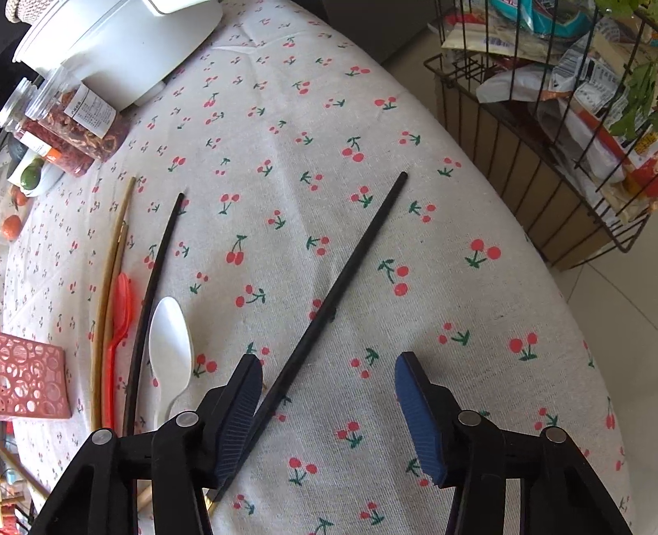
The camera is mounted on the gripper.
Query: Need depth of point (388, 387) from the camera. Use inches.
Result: 4.8
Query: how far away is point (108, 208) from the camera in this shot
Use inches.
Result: 8.7
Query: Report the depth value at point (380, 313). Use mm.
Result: 133
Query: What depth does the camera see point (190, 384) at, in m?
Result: 0.150
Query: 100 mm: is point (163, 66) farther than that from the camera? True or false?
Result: true
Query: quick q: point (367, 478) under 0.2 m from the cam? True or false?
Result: true
